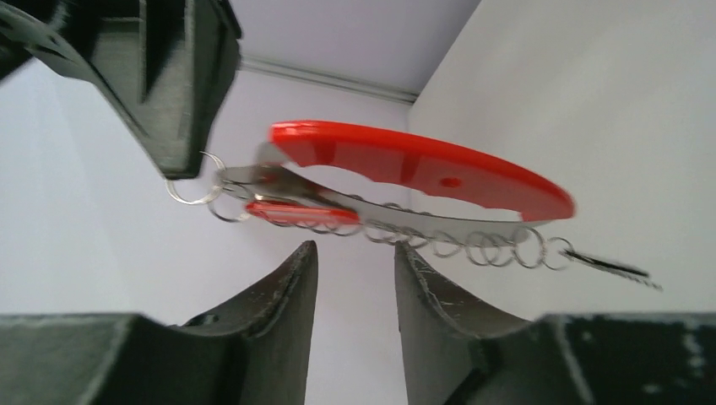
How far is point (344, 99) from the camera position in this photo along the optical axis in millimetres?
980

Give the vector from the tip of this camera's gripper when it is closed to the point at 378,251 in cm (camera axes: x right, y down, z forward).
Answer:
(4.5, 9.2, 69.6)

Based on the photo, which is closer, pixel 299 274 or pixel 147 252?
pixel 299 274

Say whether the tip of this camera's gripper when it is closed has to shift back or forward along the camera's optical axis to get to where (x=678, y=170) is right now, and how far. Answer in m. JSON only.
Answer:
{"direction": "forward", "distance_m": 0.166}

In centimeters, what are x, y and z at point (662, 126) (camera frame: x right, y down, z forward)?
(28.0, -7.1, 33.2)

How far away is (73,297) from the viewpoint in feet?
2.102

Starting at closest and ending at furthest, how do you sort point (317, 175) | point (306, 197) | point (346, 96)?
1. point (306, 197)
2. point (317, 175)
3. point (346, 96)

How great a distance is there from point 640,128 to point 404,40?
62.0 cm

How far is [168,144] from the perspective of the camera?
143 mm

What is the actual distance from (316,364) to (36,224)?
58.6cm

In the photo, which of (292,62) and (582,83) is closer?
(582,83)

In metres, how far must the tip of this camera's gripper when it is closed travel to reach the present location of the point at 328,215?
0.022

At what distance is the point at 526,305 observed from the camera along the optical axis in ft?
1.548

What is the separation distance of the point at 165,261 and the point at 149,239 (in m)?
0.056

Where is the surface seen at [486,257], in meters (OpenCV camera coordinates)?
(0.200, 0.085, 0.571)

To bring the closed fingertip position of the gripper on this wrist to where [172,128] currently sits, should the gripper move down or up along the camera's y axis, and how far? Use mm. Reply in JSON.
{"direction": "up", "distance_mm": 48}

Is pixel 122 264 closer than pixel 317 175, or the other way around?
pixel 122 264

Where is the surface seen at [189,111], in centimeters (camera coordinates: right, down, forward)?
(-6.9, -3.7, 14.5)

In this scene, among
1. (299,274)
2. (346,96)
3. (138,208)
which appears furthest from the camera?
(346,96)

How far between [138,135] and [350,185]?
30.07 inches

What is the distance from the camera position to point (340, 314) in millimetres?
766

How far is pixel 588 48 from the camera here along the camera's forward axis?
42.9cm

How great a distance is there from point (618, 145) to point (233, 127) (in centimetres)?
75.3

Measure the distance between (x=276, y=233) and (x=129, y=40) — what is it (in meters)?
0.654

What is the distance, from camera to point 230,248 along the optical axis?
2.470 ft

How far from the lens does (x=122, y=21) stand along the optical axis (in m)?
0.161

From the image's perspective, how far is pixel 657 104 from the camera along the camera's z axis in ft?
1.114
